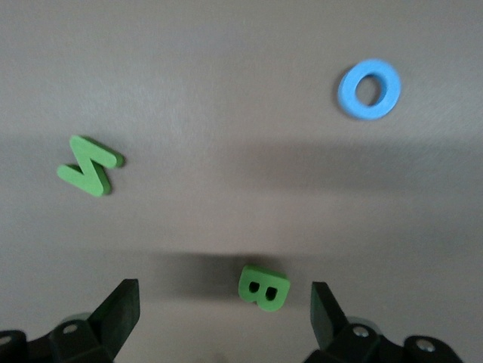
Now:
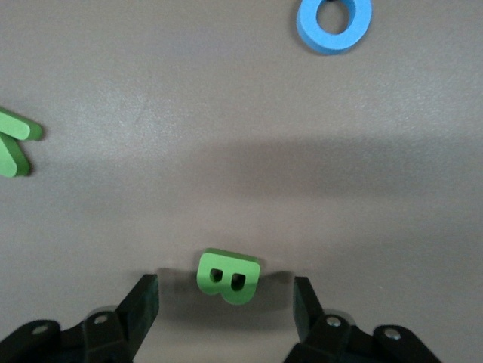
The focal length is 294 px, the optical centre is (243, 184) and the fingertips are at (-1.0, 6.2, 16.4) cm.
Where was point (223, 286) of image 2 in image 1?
[259, 295]
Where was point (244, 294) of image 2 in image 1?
[275, 303]
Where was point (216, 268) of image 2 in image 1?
[254, 281]
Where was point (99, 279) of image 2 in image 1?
[156, 282]
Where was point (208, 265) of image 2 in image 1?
[248, 279]
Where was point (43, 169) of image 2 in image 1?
[121, 190]
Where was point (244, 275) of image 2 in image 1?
[277, 289]
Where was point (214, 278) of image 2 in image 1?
[252, 289]
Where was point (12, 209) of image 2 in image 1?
[94, 221]
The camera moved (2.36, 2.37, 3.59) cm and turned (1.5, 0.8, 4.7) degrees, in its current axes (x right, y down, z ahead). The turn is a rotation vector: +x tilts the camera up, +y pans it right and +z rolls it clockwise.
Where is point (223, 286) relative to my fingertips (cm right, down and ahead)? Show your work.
In image 1: (259, 295)
Lens distortion: small
Corrected for the turn = (259, 295) rotated by (-1.5, -0.8, -4.7) degrees = (264, 302)
Disparity in x = 264 - 223 = 41 px
Pixels from centre = 264 - 243 = 21 px
Depth = (focal length × move right - pixels from centre × move ahead) / disparity = (294 × 2.36 - 21 × 3.59) / 41 = (693.84 - 75.39) / 41 = 618.45 / 41 = 15.1 cm
Right of the camera = (x - centre x) × depth / focal length = (223 - 243) × 15.1 / 294 = -1.0 cm
Down from the camera = (y - centre y) × depth / focal length = (286 - 184) × 15.1 / 294 = 5.2 cm
From the fingertips = (right, down, depth) - fingertips = (-1.0, 5.2, 15.1) - (-1.0, 6.2, 16.4) = (0.0, -1.0, -1.3) cm
Is that point where the fingertips would close? maybe
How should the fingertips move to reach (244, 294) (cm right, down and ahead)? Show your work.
In image 1: (275, 303)
Lens distortion: small
Corrected for the turn = (275, 303) rotated by (-1.5, -0.8, -4.7) degrees = (281, 309)
Disparity in x = 281 - 244 = 37 px
Pixels from centre = 281 - 243 = 38 px
Depth = (focal length × move right - pixels from centre × move ahead) / disparity = (294 × 2.36 - 38 × 3.59) / 37 = (693.84 - 136.42) / 37 = 557.42 / 37 = 15.1 cm
Right of the camera = (x - centre x) × depth / focal length = (244 - 243) × 15.1 / 294 = 0.1 cm
Down from the camera = (y - centre y) × depth / focal length = (294 - 184) × 15.1 / 294 = 5.6 cm
From the fingertips = (right, down, depth) - fingertips = (0.1, 5.6, 15.1) - (-1.0, 6.2, 16.4) = (1.1, -0.6, -1.3) cm
Is that point where the fingertips would close? yes
